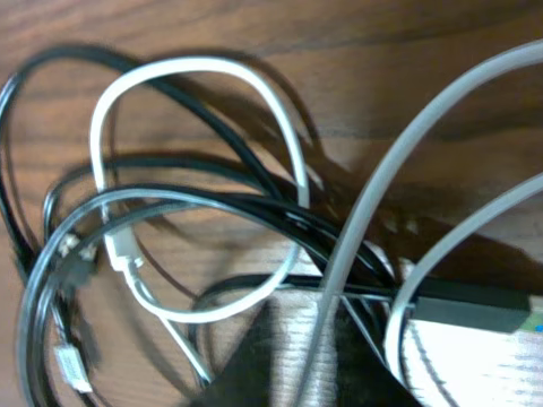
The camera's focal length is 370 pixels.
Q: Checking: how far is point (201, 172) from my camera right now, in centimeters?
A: Measured from the camera, point (201, 172) is 13.2 centimeters away.
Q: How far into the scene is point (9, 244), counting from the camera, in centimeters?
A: The estimated depth of point (9, 244) from the camera is 19.8 centimeters.
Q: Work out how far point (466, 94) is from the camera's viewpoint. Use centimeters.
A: Point (466, 94) has a depth from the camera of 9.0 centimeters.
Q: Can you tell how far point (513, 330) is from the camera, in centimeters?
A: The estimated depth of point (513, 330) from the camera is 9.5 centimeters.
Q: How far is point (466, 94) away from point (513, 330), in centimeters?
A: The 3D distance between point (466, 94) and point (513, 330) comes to 6.5 centimeters.
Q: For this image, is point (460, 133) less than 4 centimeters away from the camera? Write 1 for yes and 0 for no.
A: 0
